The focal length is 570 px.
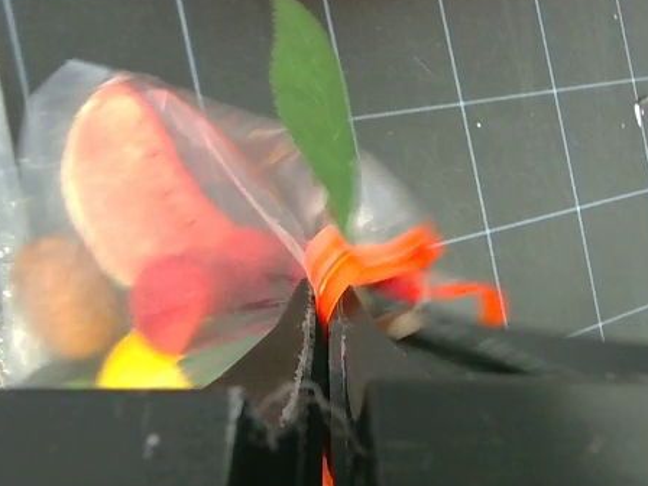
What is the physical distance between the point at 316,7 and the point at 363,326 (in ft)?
1.194

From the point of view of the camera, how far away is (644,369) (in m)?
0.145

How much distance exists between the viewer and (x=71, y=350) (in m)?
0.341

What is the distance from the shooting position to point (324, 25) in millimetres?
421

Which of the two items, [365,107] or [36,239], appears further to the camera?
[365,107]

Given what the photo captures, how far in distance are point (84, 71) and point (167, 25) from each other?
0.063m

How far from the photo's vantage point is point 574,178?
1.665ft

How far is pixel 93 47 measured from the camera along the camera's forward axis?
36.2 centimetres

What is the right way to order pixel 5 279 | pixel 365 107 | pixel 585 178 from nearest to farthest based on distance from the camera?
1. pixel 5 279
2. pixel 365 107
3. pixel 585 178

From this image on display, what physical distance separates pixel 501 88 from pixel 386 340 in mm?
431

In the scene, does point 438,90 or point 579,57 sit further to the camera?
point 579,57

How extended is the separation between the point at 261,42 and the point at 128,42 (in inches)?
3.57

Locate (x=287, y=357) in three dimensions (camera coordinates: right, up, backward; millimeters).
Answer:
(-6, -19, -94)

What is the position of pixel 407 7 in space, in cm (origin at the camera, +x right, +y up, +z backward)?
(6.7, 18.9, -44.8)

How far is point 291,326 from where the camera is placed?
11.1 centimetres

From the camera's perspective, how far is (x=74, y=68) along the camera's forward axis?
1.174ft

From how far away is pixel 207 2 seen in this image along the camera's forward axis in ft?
1.279

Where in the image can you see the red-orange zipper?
[368, 262]
